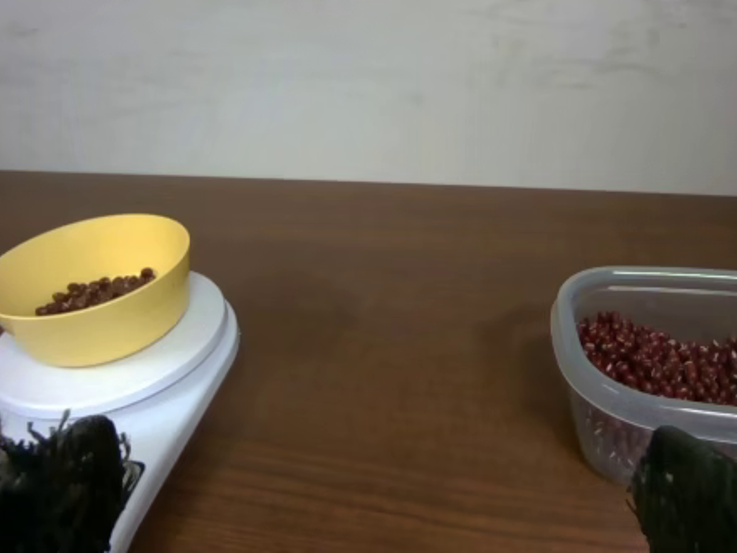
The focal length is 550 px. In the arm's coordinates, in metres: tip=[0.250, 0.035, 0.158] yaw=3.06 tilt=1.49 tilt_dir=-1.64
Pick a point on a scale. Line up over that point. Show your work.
Scale: at (150, 390)
Spot straight below the gripper: below the picture
Error right in the picture ~ -0.141 m
Error up in the picture ~ 0.160 m
Picture right, in the arm's axes = (cos(yaw), sin(yaw)) = (cos(3.06), sin(3.06)) = (-0.997, 0.082)
Picture up, in the arm's axes = (-sin(yaw), cos(yaw)) = (-0.082, -0.997)
Move = error right * picture right + error up * picture up = -0.141 * (-0.997, 0.082) + 0.160 * (-0.082, -0.997) = (0.127, -0.171) m
Target = tip + move = (0.250, 0.035) + (0.127, -0.171) = (0.377, -0.136) m
Length of the move = sqrt(0.127**2 + (-0.171)**2) = 0.213 m
Lined up before moving (within 0.02 m)? 0.213 >= 0.02, so no
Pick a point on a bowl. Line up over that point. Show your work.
Bowl: at (113, 244)
Spot straight below the gripper: below the picture
Error right in the picture ~ -0.199 m
Error up in the picture ~ 0.265 m
Picture right, in the arm's axes = (cos(yaw), sin(yaw)) = (cos(3.06), sin(3.06)) = (-0.997, 0.082)
Picture up, in the arm's axes = (-sin(yaw), cos(yaw)) = (-0.082, -0.997)
Move = error right * picture right + error up * picture up = -0.199 * (-0.997, 0.082) + 0.265 * (-0.082, -0.997) = (0.177, -0.281) m
Target = tip + move = (0.250, 0.035) + (0.177, -0.281) = (0.427, -0.246) m
Length of the move = sqrt(0.177**2 + (-0.281)**2) = 0.332 m
Lined up before moving (within 0.02 m)? 0.332 >= 0.02, so no
